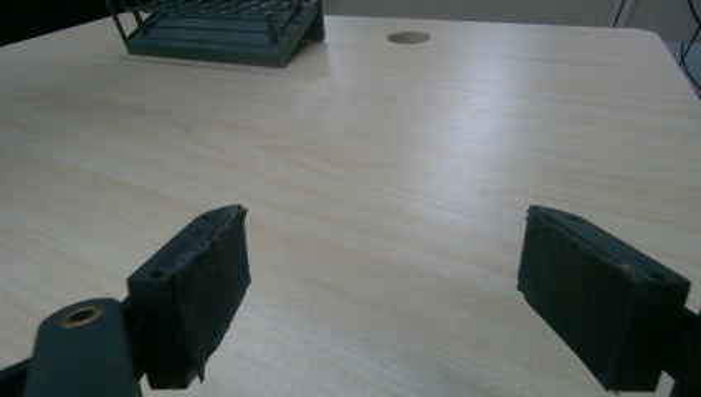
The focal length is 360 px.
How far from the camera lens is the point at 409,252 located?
6.65 inches

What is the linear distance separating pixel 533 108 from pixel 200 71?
1.030 feet

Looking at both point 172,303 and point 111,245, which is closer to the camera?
point 172,303

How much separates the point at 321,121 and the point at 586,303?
0.22m

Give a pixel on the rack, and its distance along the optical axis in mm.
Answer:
(224, 28), 405 mm

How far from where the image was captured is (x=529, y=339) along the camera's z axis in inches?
5.22

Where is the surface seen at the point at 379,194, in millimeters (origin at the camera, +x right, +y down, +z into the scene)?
(17, -2, 203)

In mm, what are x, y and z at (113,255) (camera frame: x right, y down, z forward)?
(-118, 29, 178)

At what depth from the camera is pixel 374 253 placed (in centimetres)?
16.9

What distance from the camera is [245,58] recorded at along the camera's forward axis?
0.38 meters

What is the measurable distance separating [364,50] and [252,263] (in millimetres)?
300

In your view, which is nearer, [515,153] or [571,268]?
[571,268]

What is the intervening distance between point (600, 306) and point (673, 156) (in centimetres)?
20.9

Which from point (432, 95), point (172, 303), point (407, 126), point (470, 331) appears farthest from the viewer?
point (432, 95)

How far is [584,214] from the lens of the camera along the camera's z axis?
181mm

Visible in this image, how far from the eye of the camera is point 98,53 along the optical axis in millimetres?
437

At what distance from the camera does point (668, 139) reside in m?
0.23

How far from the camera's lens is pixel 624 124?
0.800 feet
